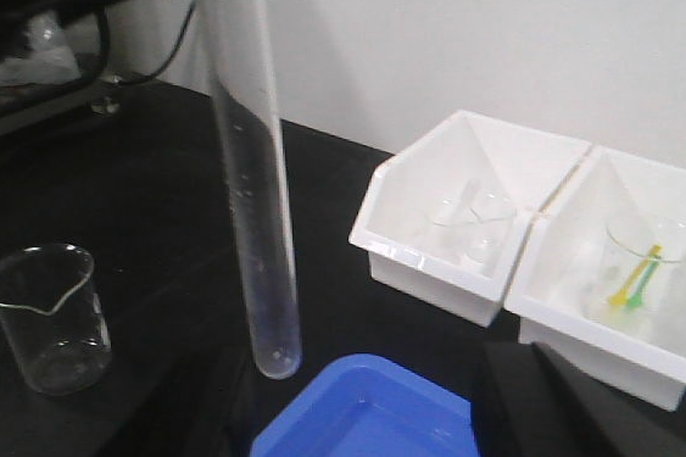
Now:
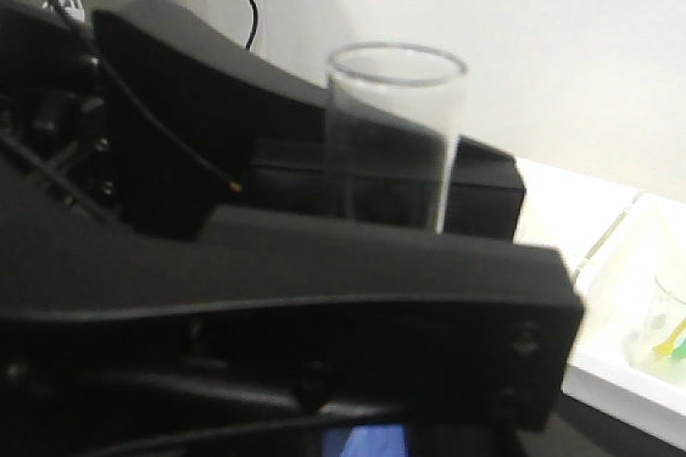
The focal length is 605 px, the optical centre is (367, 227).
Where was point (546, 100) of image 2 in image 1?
[498, 54]
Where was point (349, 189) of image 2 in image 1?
moved
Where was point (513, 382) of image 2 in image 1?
moved
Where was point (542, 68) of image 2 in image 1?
[494, 21]
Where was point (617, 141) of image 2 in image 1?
[569, 94]
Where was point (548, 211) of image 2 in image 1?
[503, 167]
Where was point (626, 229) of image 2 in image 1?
[580, 182]
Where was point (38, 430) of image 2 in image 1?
on the gripper
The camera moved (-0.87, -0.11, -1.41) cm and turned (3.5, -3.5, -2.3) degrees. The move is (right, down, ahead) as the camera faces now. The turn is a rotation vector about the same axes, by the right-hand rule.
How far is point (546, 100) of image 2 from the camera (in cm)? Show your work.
Same point in image 1: (498, 54)
Lens distortion: small
With the camera's turn undone = (498, 54) rotated by (-3.5, 3.5, 2.3) degrees = (541, 97)
Shift in x = 541 - 546 = -5 px, too small to triangulate
Depth by eye ≈ 72.4 cm
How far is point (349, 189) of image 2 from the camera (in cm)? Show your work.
Same point in image 1: it moved, so can't triangulate
Depth by eye ≈ 10.5 cm
